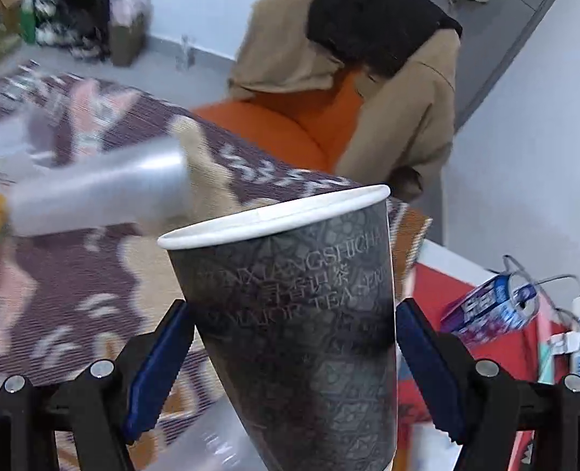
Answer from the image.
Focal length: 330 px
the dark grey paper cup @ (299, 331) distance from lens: 9.0 cm.
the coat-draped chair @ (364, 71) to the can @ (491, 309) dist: 59.0 cm.
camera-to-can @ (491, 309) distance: 28.6 cm.
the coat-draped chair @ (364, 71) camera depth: 67.1 cm.
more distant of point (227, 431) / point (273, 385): Point (227, 431).
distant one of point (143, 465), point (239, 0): Point (239, 0).
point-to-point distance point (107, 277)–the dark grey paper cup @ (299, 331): 26.8 cm.
